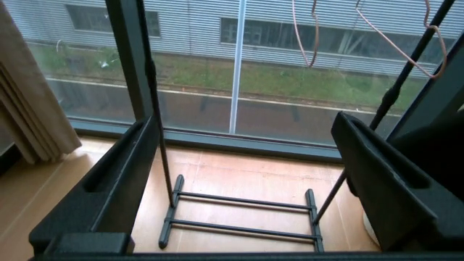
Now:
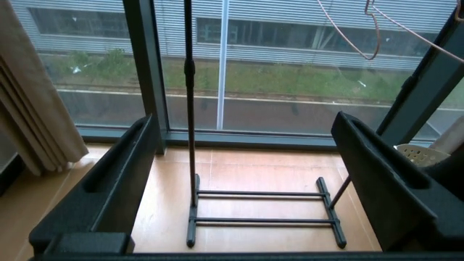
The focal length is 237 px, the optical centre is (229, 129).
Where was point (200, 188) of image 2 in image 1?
[182, 190]
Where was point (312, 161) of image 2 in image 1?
[304, 171]
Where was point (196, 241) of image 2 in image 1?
[168, 244]
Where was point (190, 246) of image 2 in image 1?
[161, 248]
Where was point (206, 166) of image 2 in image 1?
[193, 167]
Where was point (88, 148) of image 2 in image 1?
[81, 141]
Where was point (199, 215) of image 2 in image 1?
[175, 217]
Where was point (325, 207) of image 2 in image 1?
[310, 222]
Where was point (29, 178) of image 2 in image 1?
[23, 165]
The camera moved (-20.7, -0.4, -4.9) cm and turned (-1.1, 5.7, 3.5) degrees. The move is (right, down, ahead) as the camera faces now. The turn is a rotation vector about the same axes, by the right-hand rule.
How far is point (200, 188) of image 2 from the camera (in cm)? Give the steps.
Same point in image 1: (182, 190)
Lens distortion: small
Without the rotation = (182, 190) rotated by (1.1, -5.7, -3.5) degrees = (161, 190)
Shift in x = 161 − 200 = -39 px
Pixels from centre = 161 − 229 = -68 px
Depth = (focal length × move right − pixels from centre × move ahead) ÷ shift = (237 × (-20.7) − (-68) × (-4.9)) ÷ (-39) = (-4905.9 − 333.2) ÷ (-39) = -5239.1 ÷ (-39) = 134.3 cm
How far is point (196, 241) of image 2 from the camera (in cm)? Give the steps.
Same point in image 1: (168, 244)
Lens distortion: small
Without the rotation = (168, 244) rotated by (1.1, -5.7, -3.5) degrees = (150, 246)
Shift in x = 150 − 196 = -46 px
Pixels from centre = 150 − 229 = -79 px
Depth = (focal length × move right − pixels from centre × move ahead) ÷ shift = (237 × (-20.7) − (-79) × (-4.9)) ÷ (-46) = (-4905.9 − 387.1) ÷ (-46) = -5293 ÷ (-46) = 115.1 cm
